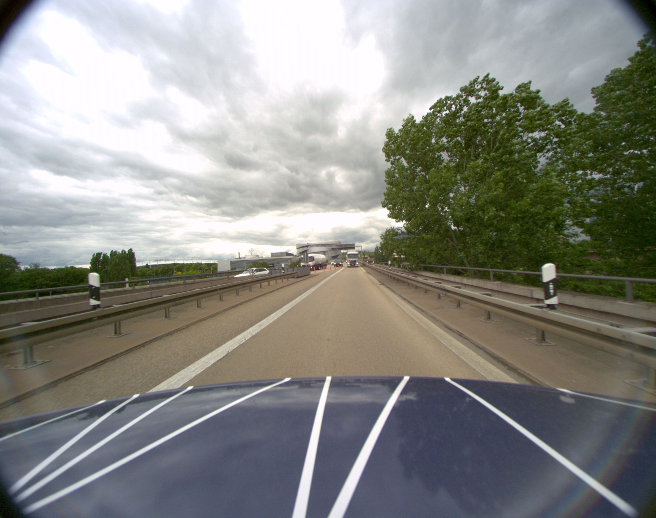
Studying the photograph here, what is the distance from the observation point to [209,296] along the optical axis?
742 centimetres

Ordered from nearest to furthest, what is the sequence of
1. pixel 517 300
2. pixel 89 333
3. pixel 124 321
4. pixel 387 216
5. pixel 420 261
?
pixel 89 333, pixel 124 321, pixel 517 300, pixel 420 261, pixel 387 216

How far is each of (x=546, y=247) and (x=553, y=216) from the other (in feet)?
7.24

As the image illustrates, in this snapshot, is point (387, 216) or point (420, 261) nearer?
point (420, 261)

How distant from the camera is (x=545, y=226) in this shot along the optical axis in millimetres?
8730

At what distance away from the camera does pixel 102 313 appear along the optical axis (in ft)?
17.2

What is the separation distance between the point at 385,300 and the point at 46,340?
8466 millimetres

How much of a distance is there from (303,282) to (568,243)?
1732 cm

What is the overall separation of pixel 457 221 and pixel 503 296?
5020 millimetres

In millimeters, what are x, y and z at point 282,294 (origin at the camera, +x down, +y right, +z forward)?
(1642, -2388, 11652)

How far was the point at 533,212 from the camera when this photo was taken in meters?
9.24

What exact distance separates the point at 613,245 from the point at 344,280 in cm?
2286

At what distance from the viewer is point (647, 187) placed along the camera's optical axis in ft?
44.1

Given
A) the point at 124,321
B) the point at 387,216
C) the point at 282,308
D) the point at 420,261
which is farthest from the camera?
the point at 387,216

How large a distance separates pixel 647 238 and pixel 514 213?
15496 mm

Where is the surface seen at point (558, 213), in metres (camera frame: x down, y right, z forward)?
(-1.73, 8.35, 8.37)

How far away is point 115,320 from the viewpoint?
4.28m

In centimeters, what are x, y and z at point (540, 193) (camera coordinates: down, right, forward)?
(-258, 804, 877)

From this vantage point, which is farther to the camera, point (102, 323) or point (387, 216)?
point (387, 216)

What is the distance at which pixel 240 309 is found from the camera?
26.4 feet

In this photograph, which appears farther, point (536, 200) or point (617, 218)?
point (617, 218)

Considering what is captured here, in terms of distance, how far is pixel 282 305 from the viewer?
28.2 ft

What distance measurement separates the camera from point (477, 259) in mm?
10918
